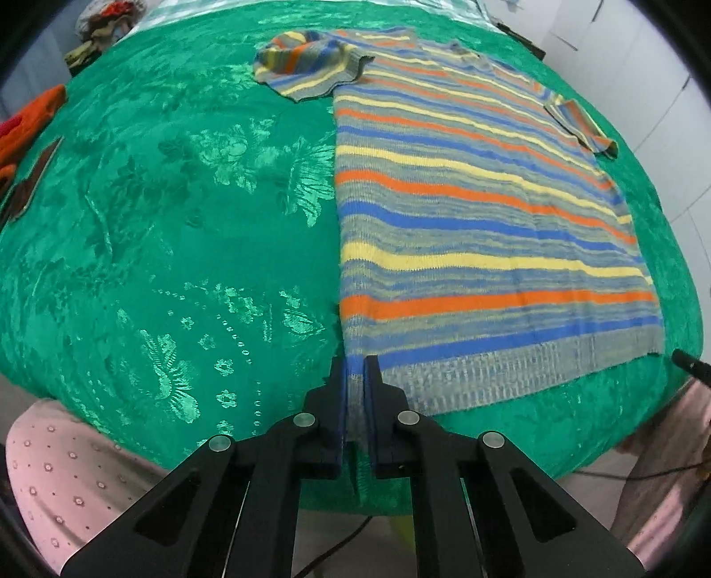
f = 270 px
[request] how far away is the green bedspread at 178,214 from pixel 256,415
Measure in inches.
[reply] Somewhere around 4.7 inches.
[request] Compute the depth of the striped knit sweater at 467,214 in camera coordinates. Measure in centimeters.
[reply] About 15.2 centimeters.
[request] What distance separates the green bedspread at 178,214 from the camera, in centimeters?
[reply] Maybe 13.2 centimeters.
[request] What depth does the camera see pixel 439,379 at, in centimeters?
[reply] 11.4 centimeters or so.
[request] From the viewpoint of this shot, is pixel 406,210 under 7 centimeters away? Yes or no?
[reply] No.
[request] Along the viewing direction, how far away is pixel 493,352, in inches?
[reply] 4.8 inches or so.
